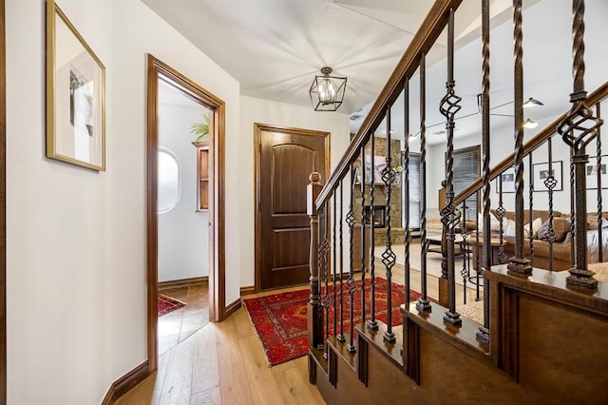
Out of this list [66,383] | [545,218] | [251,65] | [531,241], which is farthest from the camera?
[545,218]

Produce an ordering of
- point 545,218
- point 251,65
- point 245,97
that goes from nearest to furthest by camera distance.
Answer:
point 251,65 → point 245,97 → point 545,218

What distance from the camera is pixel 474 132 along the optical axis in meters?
6.15

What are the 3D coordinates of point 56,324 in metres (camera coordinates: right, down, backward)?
(-0.95, 0.47, -1.02)

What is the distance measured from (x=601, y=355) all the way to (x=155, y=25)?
2.43 meters

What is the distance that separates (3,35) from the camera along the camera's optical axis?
2.47 feet

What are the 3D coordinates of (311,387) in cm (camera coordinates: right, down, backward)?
(4, 108, -155)

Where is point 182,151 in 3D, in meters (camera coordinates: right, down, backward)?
(-1.56, -0.65, -3.40)

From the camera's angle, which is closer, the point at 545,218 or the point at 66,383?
the point at 66,383

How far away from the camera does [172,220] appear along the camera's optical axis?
3.34m

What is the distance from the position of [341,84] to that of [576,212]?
2.52 metres

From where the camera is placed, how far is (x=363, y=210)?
131 centimetres

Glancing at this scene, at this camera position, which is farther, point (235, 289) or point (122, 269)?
point (235, 289)

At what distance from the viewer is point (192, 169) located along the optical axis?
3432 millimetres

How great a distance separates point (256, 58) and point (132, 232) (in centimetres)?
169

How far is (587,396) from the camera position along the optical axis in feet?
1.58

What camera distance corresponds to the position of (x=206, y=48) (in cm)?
213

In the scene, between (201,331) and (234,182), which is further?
(234,182)

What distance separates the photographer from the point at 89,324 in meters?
1.25

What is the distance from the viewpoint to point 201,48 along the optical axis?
83.7 inches

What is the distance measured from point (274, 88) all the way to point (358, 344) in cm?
259

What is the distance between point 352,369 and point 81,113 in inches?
65.6

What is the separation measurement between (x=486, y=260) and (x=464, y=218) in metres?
1.53
